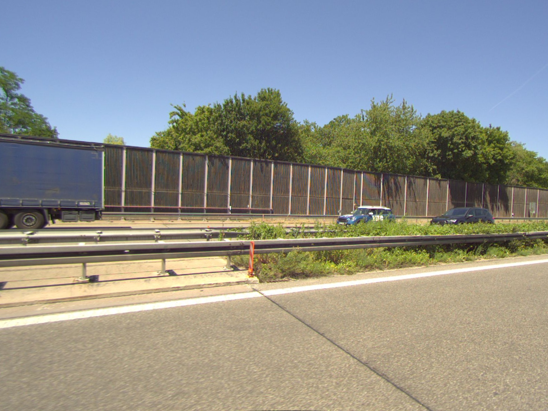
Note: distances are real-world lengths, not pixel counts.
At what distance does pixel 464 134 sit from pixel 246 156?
29313 millimetres

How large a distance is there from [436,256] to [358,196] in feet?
88.3

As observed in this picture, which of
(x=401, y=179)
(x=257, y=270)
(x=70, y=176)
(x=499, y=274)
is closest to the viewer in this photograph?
(x=257, y=270)

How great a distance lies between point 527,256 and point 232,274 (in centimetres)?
994

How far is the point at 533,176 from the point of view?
5866cm

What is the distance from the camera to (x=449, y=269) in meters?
8.26

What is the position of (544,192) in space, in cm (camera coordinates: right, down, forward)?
(4669, -222, 5634)

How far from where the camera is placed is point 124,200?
1765cm

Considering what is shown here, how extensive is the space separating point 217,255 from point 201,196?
69.9ft

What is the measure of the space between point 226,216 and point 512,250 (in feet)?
68.7

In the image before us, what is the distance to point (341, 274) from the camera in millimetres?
7465

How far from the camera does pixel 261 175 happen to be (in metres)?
30.0

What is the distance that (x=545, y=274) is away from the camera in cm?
777

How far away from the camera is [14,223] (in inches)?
616

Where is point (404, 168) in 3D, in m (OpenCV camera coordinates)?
(15.95, -4.37, 40.62)

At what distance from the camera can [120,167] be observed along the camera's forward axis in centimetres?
1758

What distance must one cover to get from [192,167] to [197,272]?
836 inches

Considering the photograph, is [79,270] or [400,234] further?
[400,234]

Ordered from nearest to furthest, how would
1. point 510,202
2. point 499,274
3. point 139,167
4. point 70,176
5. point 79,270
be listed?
point 79,270 → point 499,274 → point 70,176 → point 139,167 → point 510,202

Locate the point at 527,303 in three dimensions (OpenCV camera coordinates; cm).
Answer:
(416, 154, 534)

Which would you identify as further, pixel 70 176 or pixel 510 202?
pixel 510 202

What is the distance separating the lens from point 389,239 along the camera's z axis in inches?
368
